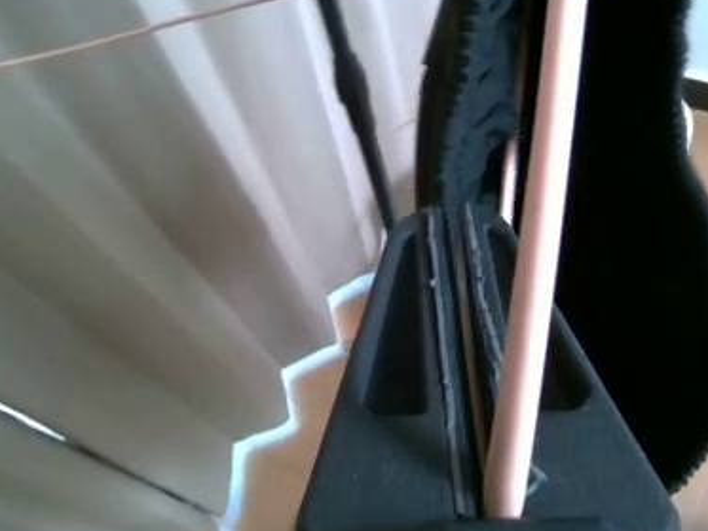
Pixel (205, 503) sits 1.182 m from the camera.
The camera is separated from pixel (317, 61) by 1.047 m.
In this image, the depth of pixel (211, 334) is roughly 1.076 m.
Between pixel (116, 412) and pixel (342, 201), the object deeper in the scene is pixel (342, 201).
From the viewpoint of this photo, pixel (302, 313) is 1.294 m away.
